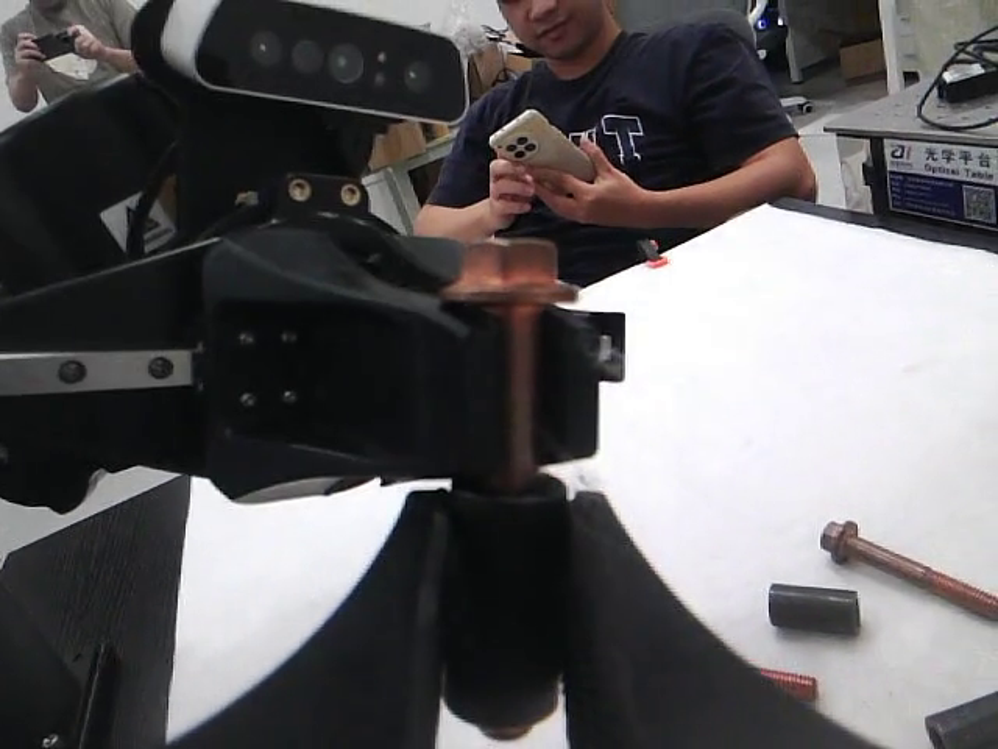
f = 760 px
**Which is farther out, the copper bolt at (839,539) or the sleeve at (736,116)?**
the sleeve

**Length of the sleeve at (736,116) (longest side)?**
17.4 centimetres

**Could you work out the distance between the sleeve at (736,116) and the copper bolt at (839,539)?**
77.5 centimetres

